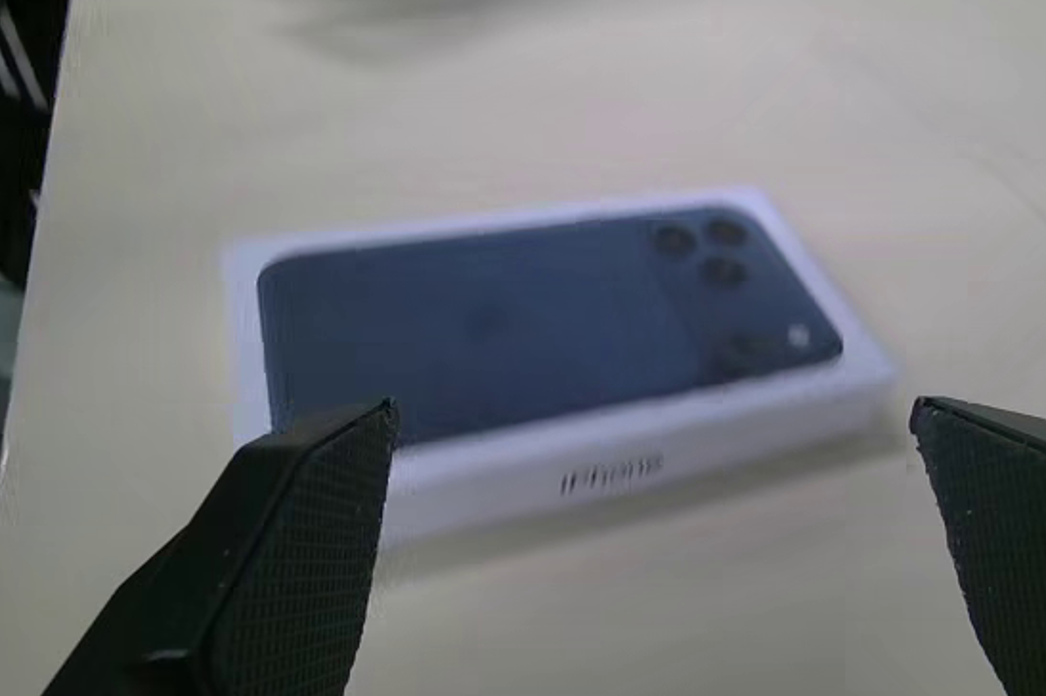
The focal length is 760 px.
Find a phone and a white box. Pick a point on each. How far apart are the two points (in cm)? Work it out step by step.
Phone: pixel (683, 282), depth ≈ 23.5 cm
White box: pixel (568, 459), depth ≈ 18.8 cm
Difference across the image ≈ 6.1 cm
Depth difference = 23.5 - 18.8 = 4.7 cm
Total distance = √(difference across the image² + depth difference²) = √(6.1² + 4.7²) = 7.7 cm
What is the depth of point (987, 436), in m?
0.085
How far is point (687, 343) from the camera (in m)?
0.215
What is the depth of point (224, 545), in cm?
6.3
